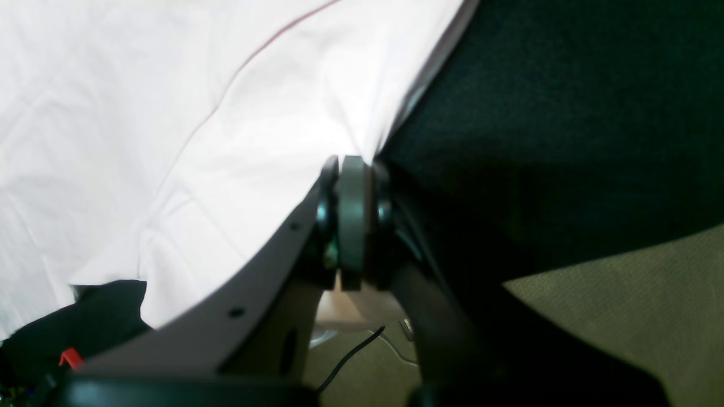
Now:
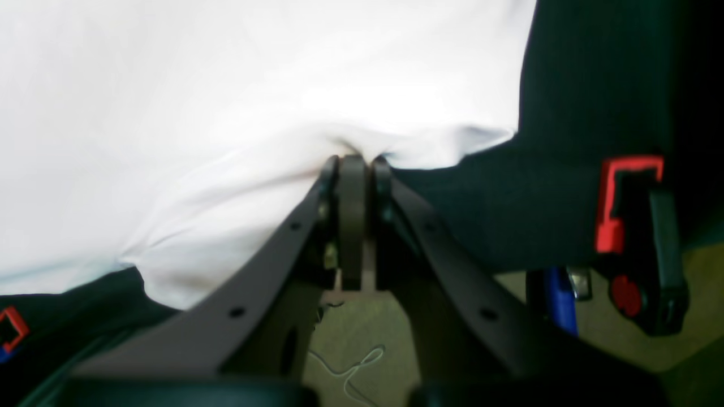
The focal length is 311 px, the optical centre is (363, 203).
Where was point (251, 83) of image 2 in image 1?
out of view
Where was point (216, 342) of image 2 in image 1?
on the gripper
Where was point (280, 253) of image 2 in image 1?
on the gripper
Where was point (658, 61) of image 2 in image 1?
out of view
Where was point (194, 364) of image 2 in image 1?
on the gripper
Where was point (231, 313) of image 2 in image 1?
on the gripper
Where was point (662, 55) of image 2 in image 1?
out of view
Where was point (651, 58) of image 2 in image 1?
out of view
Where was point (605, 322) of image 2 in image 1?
out of view
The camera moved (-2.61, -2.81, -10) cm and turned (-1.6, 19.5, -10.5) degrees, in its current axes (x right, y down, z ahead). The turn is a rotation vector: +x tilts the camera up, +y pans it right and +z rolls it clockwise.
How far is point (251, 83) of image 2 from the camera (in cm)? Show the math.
Match in image 1: out of view, so can't triangulate
Estimated depth ≈ 14.0 cm
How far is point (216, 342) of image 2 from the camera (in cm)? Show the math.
Match in image 1: it moves with the camera, so can't triangulate
Estimated depth ≈ 5.1 cm
